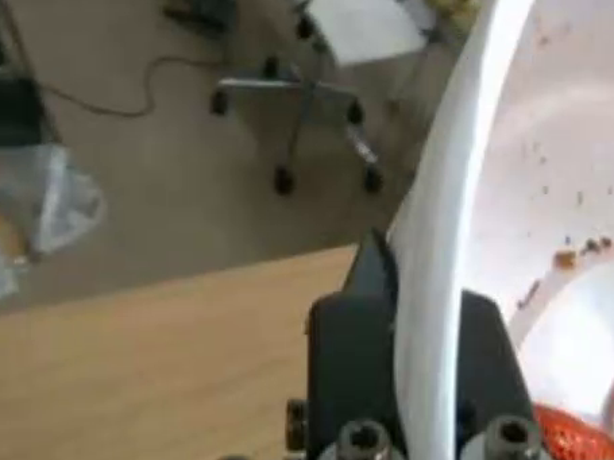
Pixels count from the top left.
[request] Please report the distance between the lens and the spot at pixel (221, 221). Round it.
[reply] 214 cm
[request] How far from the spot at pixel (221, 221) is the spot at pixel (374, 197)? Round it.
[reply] 66 cm
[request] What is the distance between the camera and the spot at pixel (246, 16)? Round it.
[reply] 309 cm
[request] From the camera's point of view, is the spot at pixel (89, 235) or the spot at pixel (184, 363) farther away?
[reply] the spot at pixel (89, 235)
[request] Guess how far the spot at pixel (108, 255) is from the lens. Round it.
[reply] 189 cm
